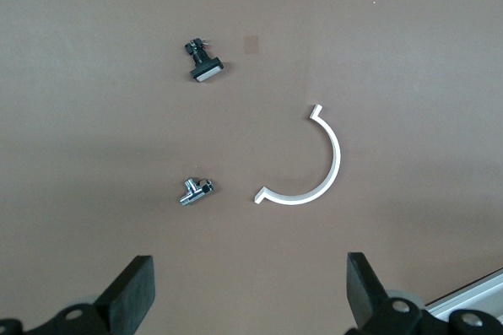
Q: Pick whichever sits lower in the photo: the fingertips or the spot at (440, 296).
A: The spot at (440, 296)
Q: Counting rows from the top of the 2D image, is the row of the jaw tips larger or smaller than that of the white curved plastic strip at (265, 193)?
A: Larger
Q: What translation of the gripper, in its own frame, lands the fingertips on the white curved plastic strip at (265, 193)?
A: 0.3cm left, then 6.6cm down, then 38.3cm forward
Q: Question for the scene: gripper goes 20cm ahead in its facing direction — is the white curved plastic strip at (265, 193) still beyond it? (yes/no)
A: Yes
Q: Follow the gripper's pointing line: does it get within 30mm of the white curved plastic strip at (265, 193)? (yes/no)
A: No
